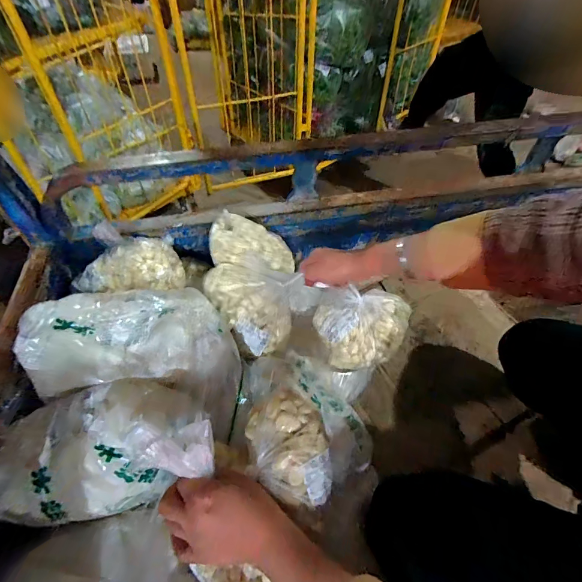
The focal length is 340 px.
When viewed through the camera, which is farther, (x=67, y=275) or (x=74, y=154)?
(x=74, y=154)

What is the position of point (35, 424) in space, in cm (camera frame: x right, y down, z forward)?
(-31.5, 16.5, 42.5)

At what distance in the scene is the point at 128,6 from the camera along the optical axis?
46.86 inches

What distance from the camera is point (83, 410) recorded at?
40.6cm

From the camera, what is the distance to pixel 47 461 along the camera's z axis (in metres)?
0.40

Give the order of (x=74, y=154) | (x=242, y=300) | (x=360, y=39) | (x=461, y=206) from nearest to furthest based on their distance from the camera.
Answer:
1. (x=242, y=300)
2. (x=461, y=206)
3. (x=74, y=154)
4. (x=360, y=39)

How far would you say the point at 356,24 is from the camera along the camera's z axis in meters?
1.43

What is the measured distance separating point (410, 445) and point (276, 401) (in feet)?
1.16

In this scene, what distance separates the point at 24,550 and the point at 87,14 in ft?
4.74

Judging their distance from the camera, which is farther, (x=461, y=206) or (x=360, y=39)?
(x=360, y=39)

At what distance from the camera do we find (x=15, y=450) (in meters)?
0.41

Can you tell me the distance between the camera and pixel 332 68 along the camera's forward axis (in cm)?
150.6

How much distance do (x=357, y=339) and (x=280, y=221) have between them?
0.28m

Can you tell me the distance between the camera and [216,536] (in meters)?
0.34

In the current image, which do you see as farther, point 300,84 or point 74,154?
point 300,84

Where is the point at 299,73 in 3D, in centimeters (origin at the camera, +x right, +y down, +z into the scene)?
(3.8, -95.5, 151.1)

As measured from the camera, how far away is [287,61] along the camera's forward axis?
149.2 cm

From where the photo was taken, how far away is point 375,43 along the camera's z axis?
1.55 meters

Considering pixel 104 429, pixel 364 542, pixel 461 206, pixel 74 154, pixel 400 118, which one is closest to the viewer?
pixel 104 429

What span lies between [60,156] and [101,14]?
500 mm

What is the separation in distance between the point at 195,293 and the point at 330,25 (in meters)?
1.36

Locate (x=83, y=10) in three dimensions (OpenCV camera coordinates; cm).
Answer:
(-66.6, -89.8, 110.2)

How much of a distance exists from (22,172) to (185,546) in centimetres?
134.6
